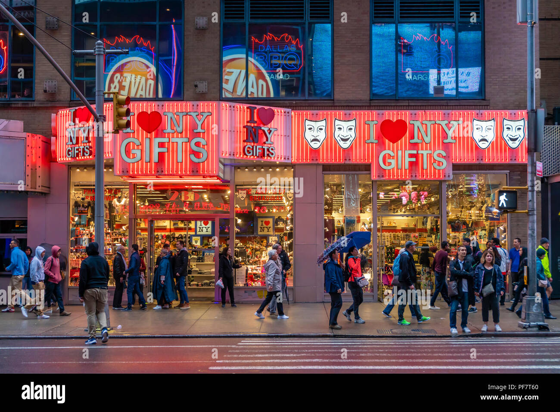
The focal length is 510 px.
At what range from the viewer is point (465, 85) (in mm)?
16141

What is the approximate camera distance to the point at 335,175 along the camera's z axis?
16.1m

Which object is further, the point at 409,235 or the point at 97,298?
the point at 409,235

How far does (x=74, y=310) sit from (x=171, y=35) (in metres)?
8.89

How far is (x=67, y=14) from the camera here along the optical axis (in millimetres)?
16141

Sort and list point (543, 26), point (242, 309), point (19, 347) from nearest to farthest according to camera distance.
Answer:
point (19, 347) → point (242, 309) → point (543, 26)

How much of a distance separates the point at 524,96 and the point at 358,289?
8713 millimetres

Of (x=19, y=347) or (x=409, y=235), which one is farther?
(x=409, y=235)

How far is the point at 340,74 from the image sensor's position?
16.1 meters

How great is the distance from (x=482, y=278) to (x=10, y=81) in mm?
14934

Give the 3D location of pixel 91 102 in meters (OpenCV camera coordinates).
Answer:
(-5.93, -3.25, 16.12)

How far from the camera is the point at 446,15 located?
1619 centimetres

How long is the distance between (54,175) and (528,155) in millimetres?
13566

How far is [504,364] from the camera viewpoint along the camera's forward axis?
8203 millimetres

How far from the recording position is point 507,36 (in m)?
16.0

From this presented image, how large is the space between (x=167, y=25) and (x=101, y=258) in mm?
8927

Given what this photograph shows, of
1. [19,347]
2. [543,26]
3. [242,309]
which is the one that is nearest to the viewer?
[19,347]

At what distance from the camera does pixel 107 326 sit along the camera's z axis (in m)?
11.2

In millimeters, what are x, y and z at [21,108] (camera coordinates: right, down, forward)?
(-8130, -3072, 16125)

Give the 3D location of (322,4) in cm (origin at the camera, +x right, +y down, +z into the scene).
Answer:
(136, -639, 1625)

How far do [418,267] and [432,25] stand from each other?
7654 millimetres

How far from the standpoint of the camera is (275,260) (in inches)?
514

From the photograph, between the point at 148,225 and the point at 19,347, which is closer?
the point at 19,347
